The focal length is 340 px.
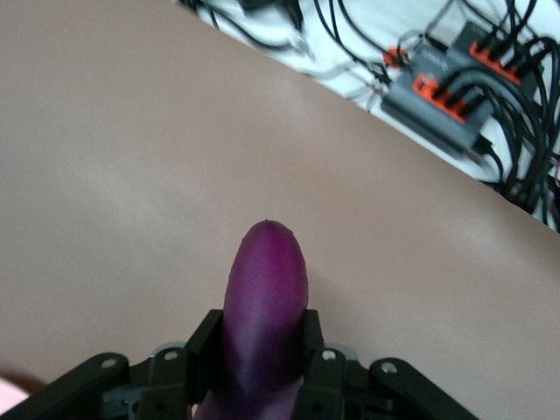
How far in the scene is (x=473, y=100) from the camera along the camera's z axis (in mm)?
306

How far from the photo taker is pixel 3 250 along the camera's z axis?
278 millimetres

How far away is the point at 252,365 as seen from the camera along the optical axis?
0.126 metres

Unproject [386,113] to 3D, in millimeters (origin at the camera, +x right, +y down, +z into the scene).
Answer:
(100, -97, 328)

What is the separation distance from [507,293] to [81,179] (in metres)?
0.395

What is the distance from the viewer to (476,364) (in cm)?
29.4

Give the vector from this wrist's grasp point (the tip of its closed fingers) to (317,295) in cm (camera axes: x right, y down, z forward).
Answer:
(4.0, 0.8, 12.9)

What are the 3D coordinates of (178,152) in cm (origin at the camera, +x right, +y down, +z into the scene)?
(-9.4, -5.5, 30.7)

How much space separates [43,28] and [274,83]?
222 millimetres

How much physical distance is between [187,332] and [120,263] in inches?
3.20

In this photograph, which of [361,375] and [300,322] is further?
[300,322]

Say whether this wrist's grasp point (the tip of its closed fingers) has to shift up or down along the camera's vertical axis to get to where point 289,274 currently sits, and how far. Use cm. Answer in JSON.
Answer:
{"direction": "up", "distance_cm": 3.7}

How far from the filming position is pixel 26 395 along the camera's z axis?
0.253 metres

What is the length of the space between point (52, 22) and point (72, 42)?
0.027 meters

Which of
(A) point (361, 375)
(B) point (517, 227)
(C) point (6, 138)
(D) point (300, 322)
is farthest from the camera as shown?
(B) point (517, 227)

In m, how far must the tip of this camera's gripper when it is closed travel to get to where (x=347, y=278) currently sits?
0.150

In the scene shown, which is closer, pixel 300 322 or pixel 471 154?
pixel 300 322

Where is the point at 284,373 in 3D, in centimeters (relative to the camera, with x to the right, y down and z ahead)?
(0.1, 6.1, 12.9)

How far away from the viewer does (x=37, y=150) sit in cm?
29.6

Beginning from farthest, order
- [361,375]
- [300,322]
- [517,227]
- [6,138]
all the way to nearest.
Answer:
[517,227] → [6,138] → [300,322] → [361,375]

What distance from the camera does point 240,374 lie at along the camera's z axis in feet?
0.415

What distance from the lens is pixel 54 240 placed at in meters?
0.283

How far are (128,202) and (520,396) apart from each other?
38.0 centimetres

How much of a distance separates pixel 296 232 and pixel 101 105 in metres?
0.213

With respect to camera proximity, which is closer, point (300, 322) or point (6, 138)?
point (300, 322)

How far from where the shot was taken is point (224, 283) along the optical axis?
0.289 metres

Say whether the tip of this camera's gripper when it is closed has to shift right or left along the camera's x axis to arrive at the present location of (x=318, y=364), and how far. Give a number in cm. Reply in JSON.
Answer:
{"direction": "right", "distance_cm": 2.2}
